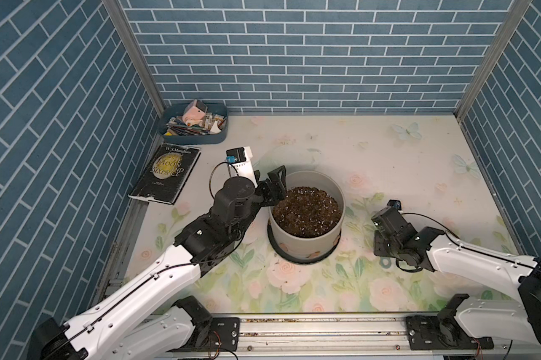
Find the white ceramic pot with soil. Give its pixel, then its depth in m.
(309, 224), 0.827 m
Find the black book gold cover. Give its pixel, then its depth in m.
(166, 172), 1.035 m
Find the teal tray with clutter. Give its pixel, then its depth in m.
(195, 121), 1.130 m
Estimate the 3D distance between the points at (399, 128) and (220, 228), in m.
0.848
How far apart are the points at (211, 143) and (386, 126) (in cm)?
66.8
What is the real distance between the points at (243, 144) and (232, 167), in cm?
52.3
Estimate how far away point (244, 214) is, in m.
0.565
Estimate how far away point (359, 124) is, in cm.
121.0
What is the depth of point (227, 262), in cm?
86.7
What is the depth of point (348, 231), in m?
0.926
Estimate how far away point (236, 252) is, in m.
0.882
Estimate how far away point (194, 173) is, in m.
1.054
